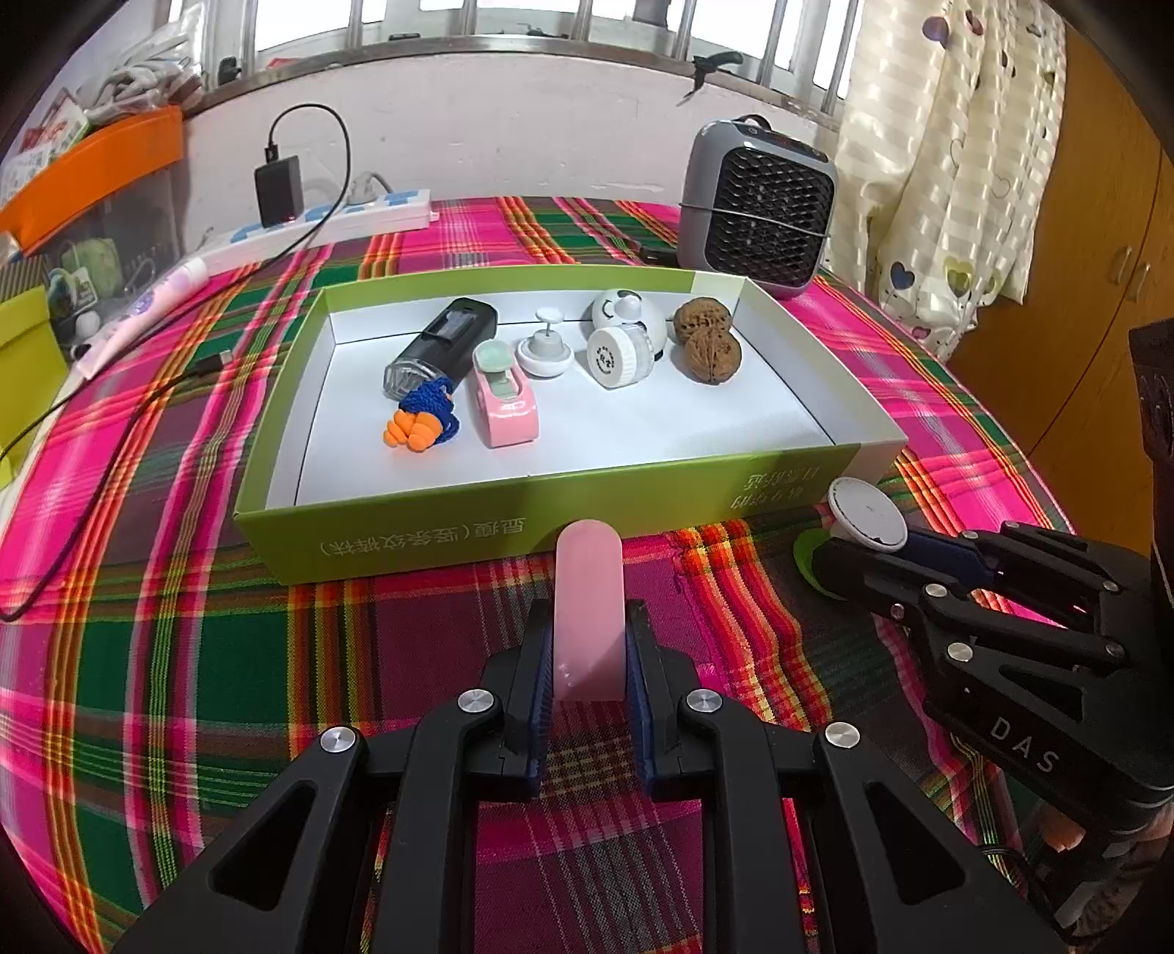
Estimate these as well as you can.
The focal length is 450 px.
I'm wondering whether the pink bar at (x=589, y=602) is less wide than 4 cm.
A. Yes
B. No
A
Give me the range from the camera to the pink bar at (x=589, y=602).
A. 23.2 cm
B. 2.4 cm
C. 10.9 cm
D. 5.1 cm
C
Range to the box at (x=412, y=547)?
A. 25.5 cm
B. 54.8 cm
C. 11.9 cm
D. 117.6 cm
C
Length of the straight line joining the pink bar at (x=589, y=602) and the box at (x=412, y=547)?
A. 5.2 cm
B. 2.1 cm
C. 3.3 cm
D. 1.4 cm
A
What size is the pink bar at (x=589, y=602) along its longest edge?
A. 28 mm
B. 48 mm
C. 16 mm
B
